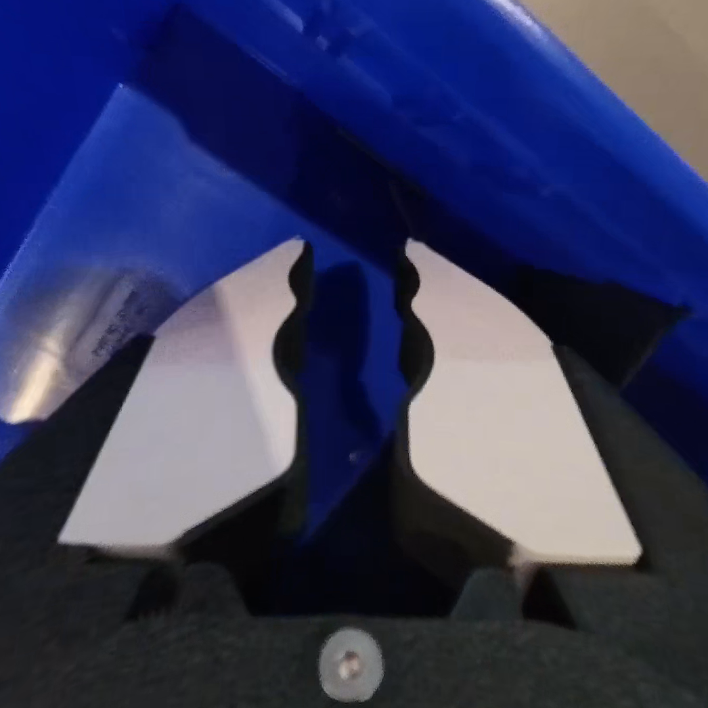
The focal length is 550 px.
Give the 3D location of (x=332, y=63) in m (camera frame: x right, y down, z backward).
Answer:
(-0.005, -0.063, -0.112)

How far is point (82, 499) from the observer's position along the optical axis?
0.070m

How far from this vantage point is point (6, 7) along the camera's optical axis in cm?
8.4

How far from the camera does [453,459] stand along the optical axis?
76 millimetres

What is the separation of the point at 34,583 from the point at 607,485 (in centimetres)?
6.9

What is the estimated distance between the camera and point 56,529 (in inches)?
2.64

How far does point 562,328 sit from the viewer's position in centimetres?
14.8

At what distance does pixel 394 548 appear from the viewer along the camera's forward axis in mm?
173

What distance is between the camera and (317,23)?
9.7 centimetres

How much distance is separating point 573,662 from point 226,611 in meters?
0.034

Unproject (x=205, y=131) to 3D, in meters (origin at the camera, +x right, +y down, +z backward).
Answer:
(-0.044, -0.066, -0.153)

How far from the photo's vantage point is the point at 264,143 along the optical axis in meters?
0.157

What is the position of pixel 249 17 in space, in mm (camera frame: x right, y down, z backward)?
(-24, -77, -116)

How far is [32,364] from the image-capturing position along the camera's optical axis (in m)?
0.172

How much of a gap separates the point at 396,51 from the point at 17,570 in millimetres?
90
